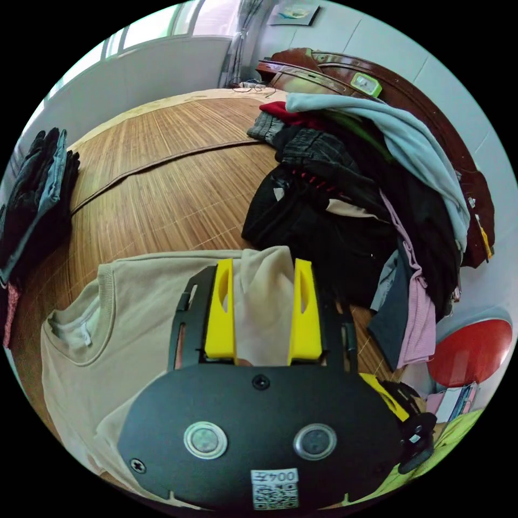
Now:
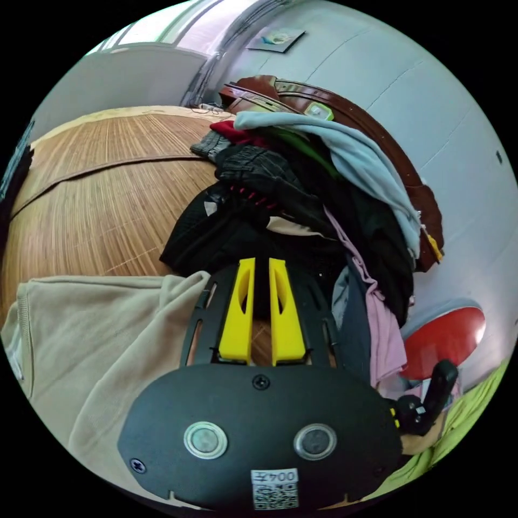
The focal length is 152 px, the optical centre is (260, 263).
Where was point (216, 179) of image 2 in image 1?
[277, 163]
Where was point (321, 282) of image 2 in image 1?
[372, 261]
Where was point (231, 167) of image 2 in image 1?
[292, 153]
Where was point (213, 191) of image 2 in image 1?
[277, 175]
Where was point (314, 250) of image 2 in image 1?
[368, 231]
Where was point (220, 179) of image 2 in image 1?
[282, 163]
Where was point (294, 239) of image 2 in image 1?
[351, 220]
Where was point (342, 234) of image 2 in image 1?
[395, 218]
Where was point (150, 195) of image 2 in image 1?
[221, 181]
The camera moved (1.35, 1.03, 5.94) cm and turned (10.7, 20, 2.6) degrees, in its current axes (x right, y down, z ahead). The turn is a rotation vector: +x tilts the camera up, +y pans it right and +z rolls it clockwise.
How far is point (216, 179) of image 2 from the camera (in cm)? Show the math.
Match in image 1: (277, 163)
Lens distortion: too large to triangulate
Depth ≈ 36.8 cm
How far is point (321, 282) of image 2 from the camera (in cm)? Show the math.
Match in image 1: (372, 261)
Lens distortion: too large to triangulate
Depth ≈ 30.5 cm
